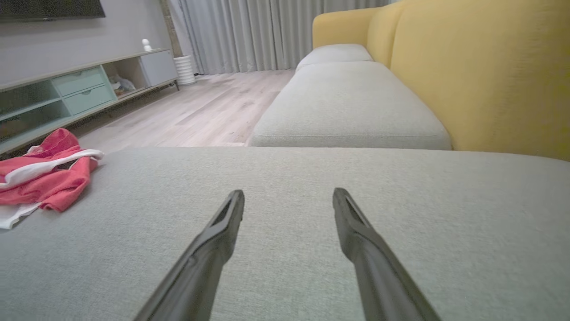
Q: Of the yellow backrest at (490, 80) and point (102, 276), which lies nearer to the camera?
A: point (102, 276)
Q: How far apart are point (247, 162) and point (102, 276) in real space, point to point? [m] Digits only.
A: 0.259
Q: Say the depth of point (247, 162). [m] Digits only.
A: 0.412
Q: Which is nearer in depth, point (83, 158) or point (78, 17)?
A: point (83, 158)
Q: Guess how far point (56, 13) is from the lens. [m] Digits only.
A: 1.684
